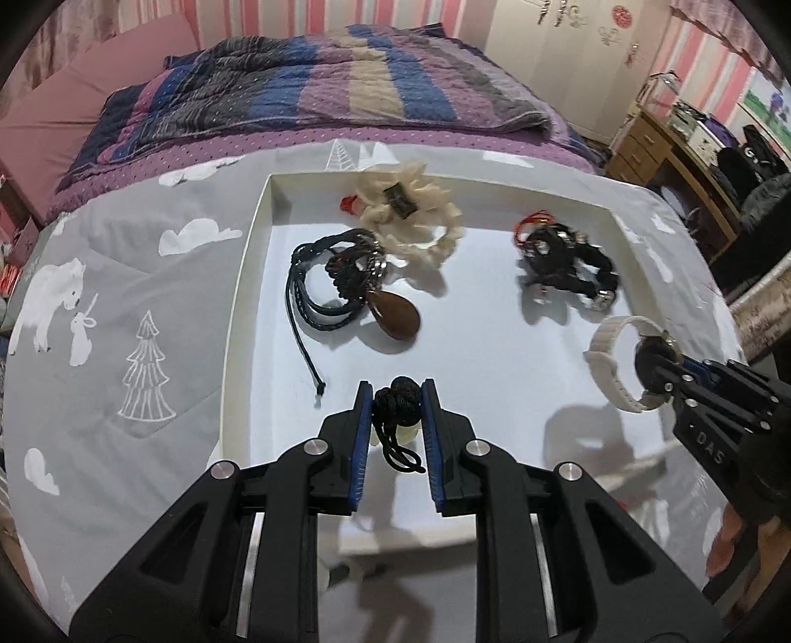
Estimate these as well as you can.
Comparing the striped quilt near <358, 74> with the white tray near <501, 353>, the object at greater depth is the striped quilt.
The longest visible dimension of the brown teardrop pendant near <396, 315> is 37 millimetres.
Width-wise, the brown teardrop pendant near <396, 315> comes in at 22 millimetres.
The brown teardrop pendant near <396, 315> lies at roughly 178 millimetres from the camera.
